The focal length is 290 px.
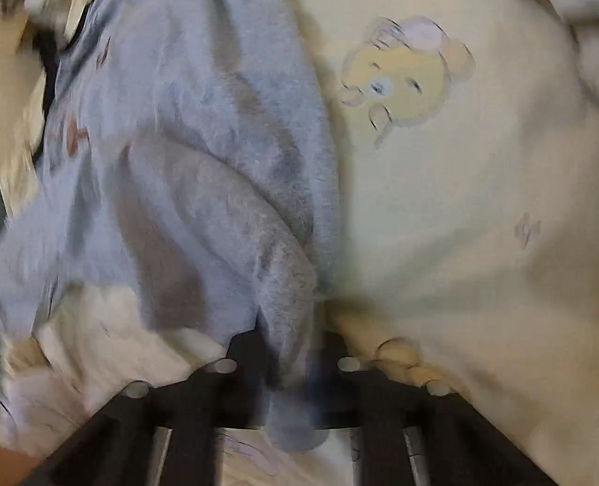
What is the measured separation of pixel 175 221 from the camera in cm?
10.7

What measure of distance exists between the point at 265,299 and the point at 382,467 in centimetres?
5.9

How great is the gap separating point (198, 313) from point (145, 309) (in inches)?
1.08

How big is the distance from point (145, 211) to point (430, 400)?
12.6 centimetres

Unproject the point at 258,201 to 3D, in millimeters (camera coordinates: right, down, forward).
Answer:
(-13, -14, 93)

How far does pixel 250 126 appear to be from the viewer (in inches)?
3.66

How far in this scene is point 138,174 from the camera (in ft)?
0.363

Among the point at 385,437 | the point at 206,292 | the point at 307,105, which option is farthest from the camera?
the point at 206,292

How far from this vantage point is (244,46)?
9.4 cm

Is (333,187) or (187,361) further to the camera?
(187,361)

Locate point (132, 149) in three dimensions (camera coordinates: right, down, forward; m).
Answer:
(-0.077, -0.043, 0.112)

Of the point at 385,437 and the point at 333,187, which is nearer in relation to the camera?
the point at 385,437

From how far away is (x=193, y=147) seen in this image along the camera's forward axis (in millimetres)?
109

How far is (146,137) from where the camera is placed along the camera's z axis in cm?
11.4

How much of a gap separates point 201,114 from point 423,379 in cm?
12.6

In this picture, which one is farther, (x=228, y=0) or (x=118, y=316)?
(x=118, y=316)

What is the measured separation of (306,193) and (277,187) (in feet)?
0.033

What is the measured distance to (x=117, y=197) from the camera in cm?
11.2

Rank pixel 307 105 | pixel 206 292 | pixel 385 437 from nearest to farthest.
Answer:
pixel 385 437 < pixel 307 105 < pixel 206 292

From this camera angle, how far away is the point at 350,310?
0.093m

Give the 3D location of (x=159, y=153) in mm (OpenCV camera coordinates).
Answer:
(-59, -37, 107)

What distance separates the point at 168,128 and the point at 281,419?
129 millimetres

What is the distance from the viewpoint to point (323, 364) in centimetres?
8.1
